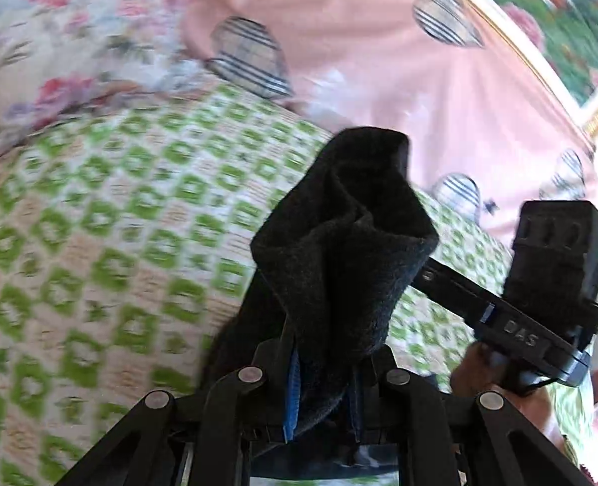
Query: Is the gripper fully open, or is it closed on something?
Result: Closed on dark fabric
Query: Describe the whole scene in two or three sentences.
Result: A gripper is holding up a dark, soft piece of fabric above a surface covered in a green and white checked cloth. Behind it are a pink cloth with plaid leaf-like shapes and a floral fabric. At the right, a hand is by a black device with the letters DAS on it.
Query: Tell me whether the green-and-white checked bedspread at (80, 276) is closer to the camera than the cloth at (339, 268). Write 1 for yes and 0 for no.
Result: 0
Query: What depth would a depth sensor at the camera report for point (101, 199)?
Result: Approximately 0.301 m.
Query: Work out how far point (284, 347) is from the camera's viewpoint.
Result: About 0.093 m.
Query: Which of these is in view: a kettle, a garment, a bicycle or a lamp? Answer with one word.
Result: Garment
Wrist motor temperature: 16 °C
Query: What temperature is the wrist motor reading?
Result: The wrist motor is reading 16 °C.
